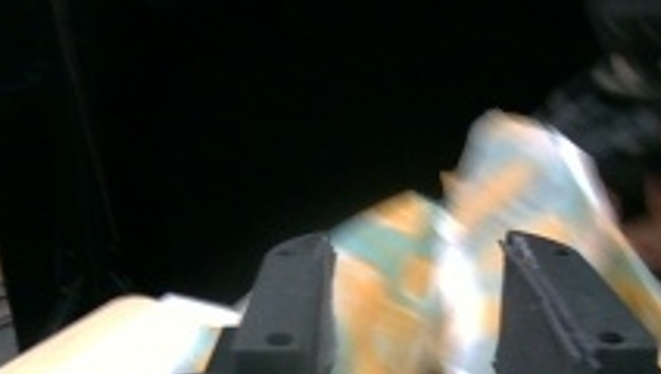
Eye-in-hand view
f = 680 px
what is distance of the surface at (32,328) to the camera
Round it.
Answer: 151 centimeters
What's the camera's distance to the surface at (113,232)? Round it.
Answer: 155 centimeters
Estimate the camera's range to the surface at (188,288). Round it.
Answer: 162 centimeters
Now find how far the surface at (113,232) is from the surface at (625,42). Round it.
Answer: 141 centimeters
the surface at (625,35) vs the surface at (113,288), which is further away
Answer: The surface at (113,288)
